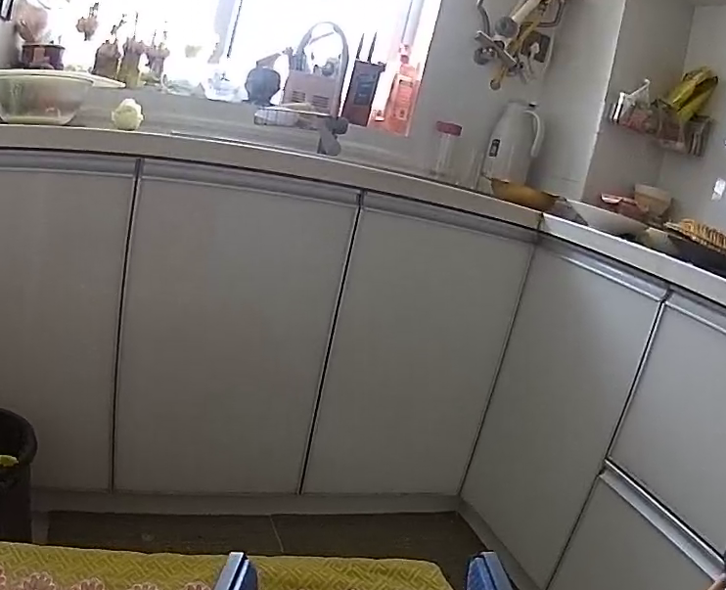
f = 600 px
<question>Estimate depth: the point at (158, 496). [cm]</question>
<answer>114.0 cm</answer>
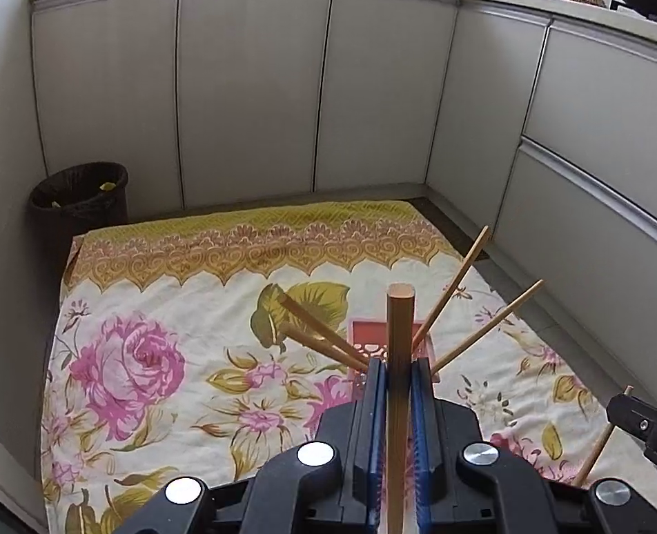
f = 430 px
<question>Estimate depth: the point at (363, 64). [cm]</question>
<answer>111.7 cm</answer>
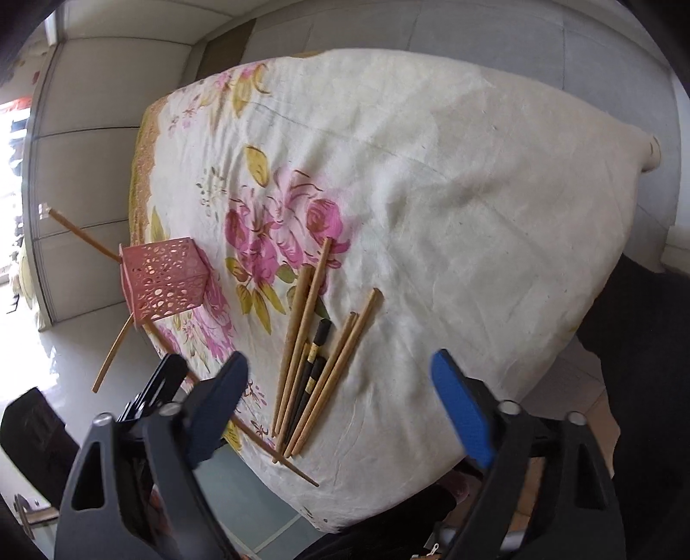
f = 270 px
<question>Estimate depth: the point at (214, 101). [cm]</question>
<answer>22.1 cm</answer>
